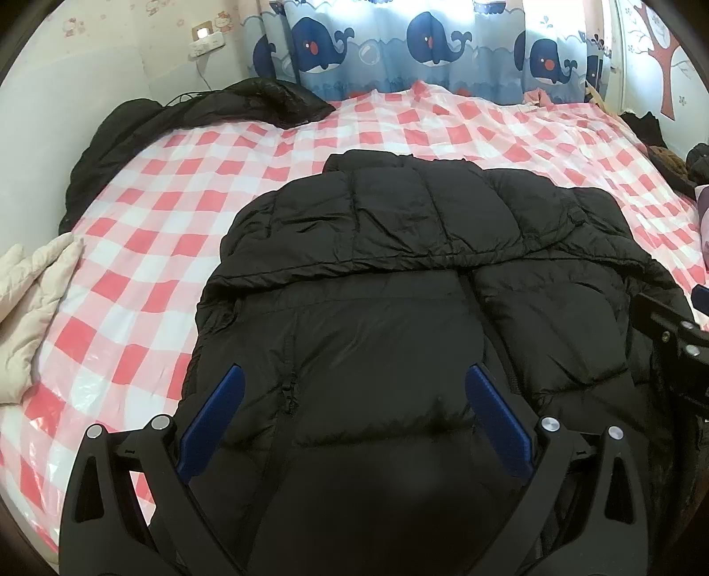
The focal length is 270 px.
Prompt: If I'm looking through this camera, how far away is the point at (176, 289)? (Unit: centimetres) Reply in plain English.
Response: The distance between the lens and the point at (176, 289) is 32.2 centimetres.

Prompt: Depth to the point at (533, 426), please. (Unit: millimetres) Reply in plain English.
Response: From where the picture was taken, the point at (533, 426) is about 65 millimetres away.

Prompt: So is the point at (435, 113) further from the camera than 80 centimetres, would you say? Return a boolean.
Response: false

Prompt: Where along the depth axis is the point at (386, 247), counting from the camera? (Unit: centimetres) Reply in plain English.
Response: From where the picture was taken, the point at (386, 247) is about 23.6 centimetres away.

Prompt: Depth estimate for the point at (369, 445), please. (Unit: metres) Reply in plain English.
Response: The depth of the point at (369, 445) is 0.148 metres.

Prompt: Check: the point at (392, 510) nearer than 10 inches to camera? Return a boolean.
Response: true

